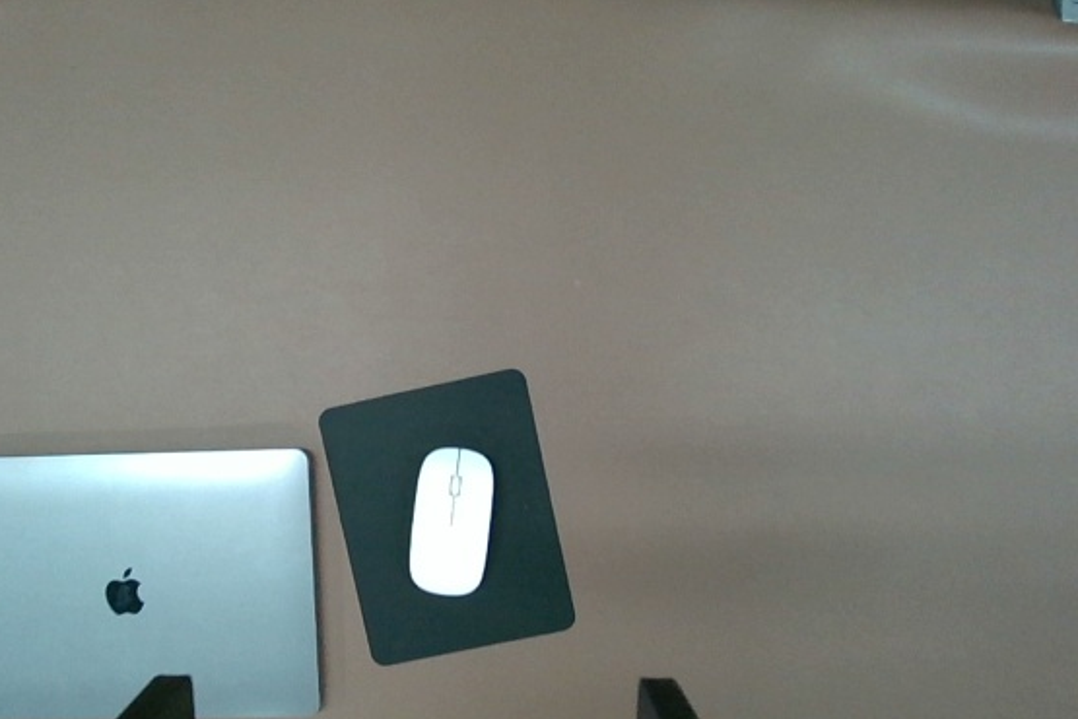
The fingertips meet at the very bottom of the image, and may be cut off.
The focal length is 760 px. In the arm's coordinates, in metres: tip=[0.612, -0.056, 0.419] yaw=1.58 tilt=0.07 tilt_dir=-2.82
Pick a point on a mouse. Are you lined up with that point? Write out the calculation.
Mouse: at (449, 535)
Where the gripper would land: (462, 504)
Gap right in the image ≈ -0.009 m
Gap up in the image ≈ -0.023 m
Image right, in the arm's axes = (cos(yaw), sin(yaw)) = (cos(1.58), sin(1.58)) = (-0.009, 1.000)
Image up, in the arm's axes = (-sin(yaw), cos(yaw)) = (-1.000, -0.009)
Move = gap right · image right + gap up · image up = -0.009 · (-0.009, 1.000) + (-0.023) · (-1.000, -0.009) = (0.023, -0.009) m
Goal = tip + move = (0.612, -0.056) + (0.023, -0.009) = (0.635, -0.065) m
Distance to move = √(0.023² + (-0.009)²) = 0.025 m
Lined up (within 0.02 m)? 0.025 ≥ 0.02, so no
